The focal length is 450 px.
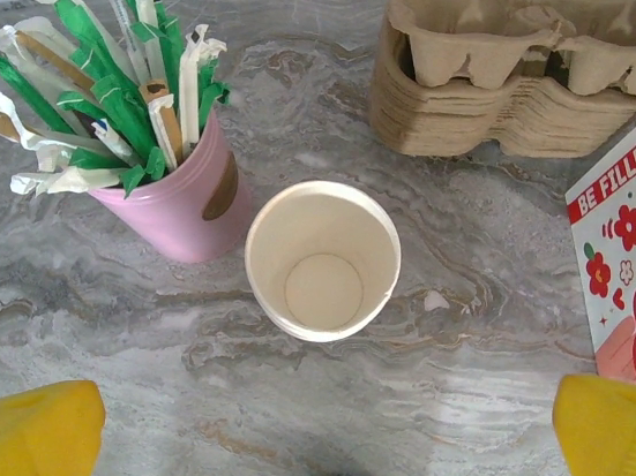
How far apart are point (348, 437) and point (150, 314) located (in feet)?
0.664

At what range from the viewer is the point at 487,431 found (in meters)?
0.364

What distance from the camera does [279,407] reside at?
0.377 metres

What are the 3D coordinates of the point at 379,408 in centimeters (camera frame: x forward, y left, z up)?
(37.4, -5.0, -14.1)

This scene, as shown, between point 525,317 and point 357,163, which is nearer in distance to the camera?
point 525,317

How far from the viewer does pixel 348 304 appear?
0.349 meters

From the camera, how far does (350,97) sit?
0.473 metres

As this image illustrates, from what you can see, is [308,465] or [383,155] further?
[383,155]

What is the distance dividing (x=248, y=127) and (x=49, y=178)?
0.862 feet

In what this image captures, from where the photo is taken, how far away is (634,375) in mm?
332

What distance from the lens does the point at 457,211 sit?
42.6cm

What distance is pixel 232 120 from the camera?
1.541 feet

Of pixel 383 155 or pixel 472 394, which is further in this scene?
pixel 383 155

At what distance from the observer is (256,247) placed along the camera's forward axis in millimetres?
265

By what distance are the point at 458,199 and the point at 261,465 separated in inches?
11.44

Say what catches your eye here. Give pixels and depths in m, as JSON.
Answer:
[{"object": "open white paper cup", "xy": [322, 258], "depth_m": 0.360}, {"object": "pink cup", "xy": [192, 204], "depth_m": 0.319}]

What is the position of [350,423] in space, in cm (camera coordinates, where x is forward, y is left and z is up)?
(37.1, -2.6, -15.2)

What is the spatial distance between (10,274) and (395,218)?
1.207 ft
